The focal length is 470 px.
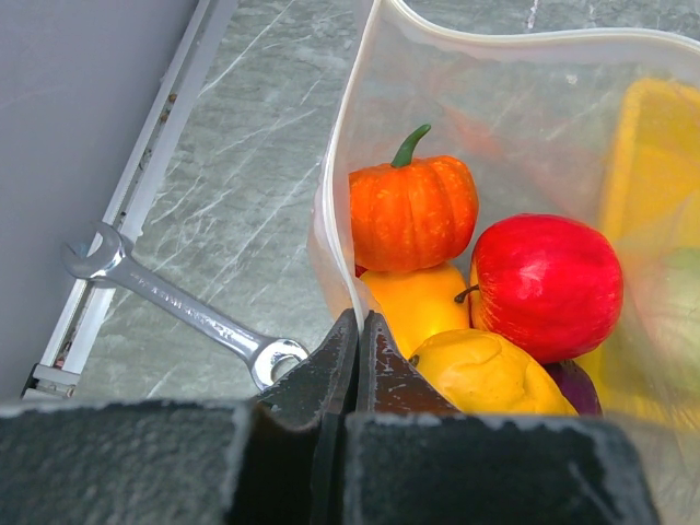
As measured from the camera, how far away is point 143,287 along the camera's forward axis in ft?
1.23

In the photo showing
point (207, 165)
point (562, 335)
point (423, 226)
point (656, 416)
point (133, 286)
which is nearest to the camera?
point (562, 335)

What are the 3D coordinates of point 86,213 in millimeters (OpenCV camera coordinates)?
(-220, -41, 412)

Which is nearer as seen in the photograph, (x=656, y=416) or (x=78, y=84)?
(x=656, y=416)

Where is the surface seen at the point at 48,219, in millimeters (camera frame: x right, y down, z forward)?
(-232, -33, 382)

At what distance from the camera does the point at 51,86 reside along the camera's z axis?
360mm

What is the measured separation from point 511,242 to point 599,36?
0.331 feet

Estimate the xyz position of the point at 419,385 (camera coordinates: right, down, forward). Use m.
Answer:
(0.013, 0.023, 0.087)

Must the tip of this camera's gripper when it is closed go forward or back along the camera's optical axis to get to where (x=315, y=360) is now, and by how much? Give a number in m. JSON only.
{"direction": "back", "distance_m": 0.048}

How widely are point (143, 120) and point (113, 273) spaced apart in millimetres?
157

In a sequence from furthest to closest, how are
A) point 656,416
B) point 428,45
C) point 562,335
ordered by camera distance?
point 656,416, point 562,335, point 428,45

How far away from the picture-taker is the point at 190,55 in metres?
0.47

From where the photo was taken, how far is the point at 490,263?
223mm

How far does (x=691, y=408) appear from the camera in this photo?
27.2 cm

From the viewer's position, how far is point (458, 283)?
245 mm

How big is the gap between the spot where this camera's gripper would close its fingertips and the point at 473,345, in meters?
0.05

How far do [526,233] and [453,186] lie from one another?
4.3cm

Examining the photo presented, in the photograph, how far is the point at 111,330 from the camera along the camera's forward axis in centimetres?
37.2

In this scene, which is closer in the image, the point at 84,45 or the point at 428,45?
the point at 428,45

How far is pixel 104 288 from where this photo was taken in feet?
1.28

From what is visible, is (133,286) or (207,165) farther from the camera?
(207,165)

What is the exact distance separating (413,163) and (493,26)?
0.28 meters

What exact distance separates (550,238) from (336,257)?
12.9 centimetres

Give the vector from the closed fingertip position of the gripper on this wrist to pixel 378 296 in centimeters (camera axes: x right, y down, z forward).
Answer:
(1.0, 0.0, 10.0)

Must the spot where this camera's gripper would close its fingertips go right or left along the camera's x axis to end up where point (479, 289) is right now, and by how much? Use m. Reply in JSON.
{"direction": "right", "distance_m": 0.058}

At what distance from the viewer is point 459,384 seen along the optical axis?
0.557 feet

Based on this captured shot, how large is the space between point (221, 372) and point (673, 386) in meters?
0.31
